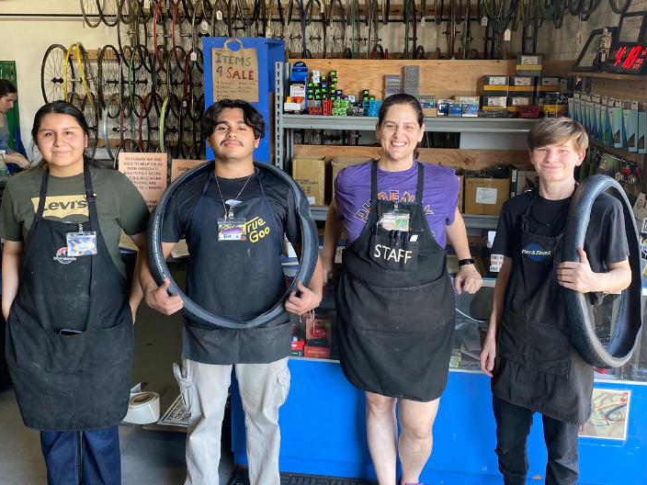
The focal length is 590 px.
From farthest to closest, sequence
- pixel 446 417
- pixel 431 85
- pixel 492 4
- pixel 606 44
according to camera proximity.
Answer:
pixel 492 4 > pixel 431 85 > pixel 606 44 > pixel 446 417

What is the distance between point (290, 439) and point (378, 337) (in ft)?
2.61

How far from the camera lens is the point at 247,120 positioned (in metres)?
2.05

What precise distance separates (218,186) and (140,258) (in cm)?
42

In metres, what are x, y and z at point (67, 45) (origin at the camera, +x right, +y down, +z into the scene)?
(-3.11, -2.39, 7.18)

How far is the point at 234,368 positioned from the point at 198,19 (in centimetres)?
552

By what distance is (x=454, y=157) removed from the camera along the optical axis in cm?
469

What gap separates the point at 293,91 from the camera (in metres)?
4.39

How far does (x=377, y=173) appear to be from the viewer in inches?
83.1

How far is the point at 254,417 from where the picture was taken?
2270 millimetres

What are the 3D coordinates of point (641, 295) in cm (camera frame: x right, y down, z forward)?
(116, 19, 217)

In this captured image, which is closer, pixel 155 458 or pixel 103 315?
pixel 103 315

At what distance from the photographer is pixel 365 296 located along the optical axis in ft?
6.89

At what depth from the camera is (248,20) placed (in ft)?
21.5

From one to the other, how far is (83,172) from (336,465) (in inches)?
64.0

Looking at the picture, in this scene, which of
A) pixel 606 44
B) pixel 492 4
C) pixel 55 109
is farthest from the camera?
pixel 492 4

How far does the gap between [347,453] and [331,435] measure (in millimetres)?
107

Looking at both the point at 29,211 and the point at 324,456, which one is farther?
the point at 324,456

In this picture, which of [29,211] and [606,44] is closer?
[29,211]

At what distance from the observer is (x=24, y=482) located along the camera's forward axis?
8.88 ft

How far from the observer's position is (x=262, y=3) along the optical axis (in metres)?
6.17

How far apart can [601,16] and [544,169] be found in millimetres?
2782

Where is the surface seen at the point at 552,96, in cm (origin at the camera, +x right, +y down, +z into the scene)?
(163, -104, 424)
